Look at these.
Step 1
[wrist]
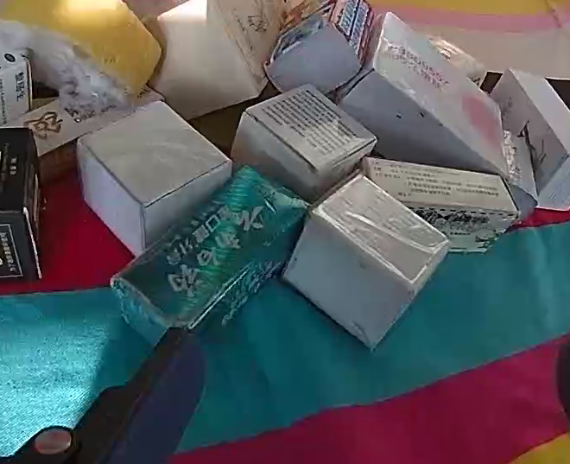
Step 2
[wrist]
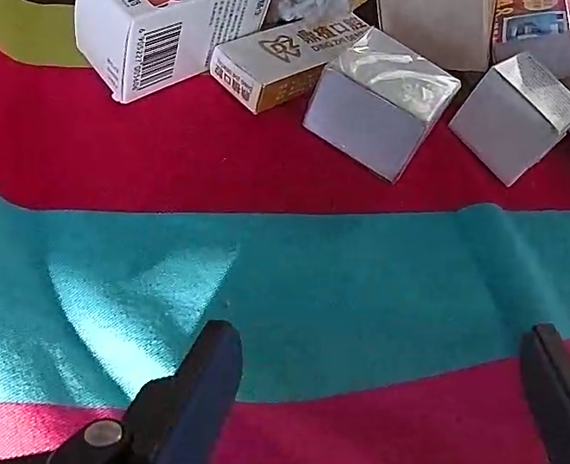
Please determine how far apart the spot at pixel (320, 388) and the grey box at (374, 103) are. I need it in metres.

0.100

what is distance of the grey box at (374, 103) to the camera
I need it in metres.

0.185

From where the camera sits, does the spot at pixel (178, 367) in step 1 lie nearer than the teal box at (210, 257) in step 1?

Yes

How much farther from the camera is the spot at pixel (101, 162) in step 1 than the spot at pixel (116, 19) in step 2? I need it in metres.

0.025

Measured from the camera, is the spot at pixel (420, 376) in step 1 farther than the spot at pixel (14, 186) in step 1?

Yes

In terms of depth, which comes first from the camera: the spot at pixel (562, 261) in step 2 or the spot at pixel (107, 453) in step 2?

spot at pixel (107, 453) in step 2

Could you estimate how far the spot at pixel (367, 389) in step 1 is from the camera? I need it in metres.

0.195

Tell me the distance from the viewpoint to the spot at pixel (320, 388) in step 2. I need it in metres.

0.154

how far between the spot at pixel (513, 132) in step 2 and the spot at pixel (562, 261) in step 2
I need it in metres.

0.062

